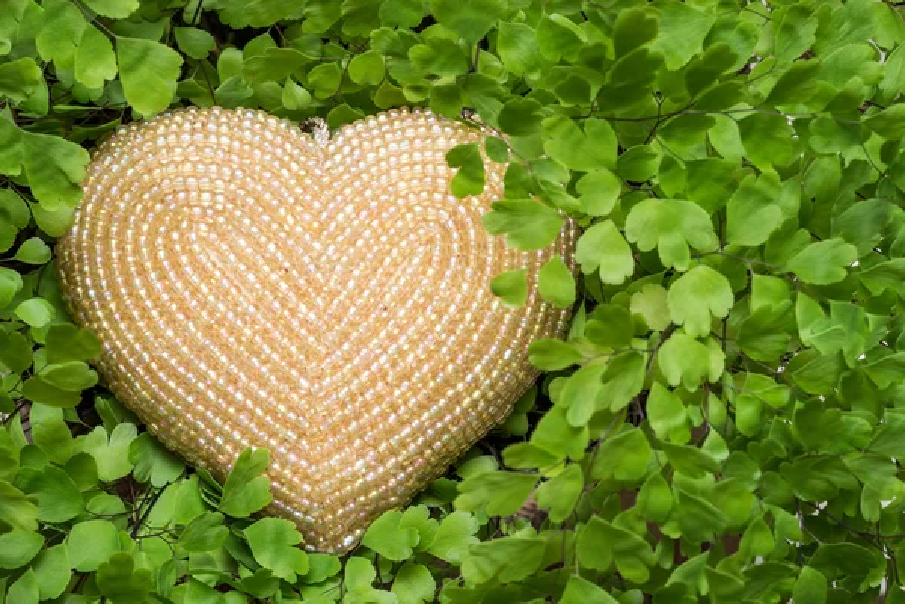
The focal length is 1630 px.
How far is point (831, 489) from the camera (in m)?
0.286
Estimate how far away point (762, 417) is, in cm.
28.6
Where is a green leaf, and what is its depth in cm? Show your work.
Location: (670, 230)
Edge pixels: (626, 219), (718, 242)
Span in the image = √((718 − 626)² + (242 − 219)²) = 95 px
Physical span ≈ 1.6 cm
Distance from the camera = focal length × physical span / span in the image = 1630 × 1.6 / 95 = 27.5 cm
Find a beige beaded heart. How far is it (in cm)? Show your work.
Location: (302, 304)
Edge pixels: (85, 204), (519, 394)
Span in the image = √((519 − 85)² + (394 − 204)²) = 474 px
Physical span ≈ 9.1 cm
Distance from the camera = focal length × physical span / span in the image = 1630 × 9.1 / 474 = 31.3 cm
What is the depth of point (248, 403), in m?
0.312
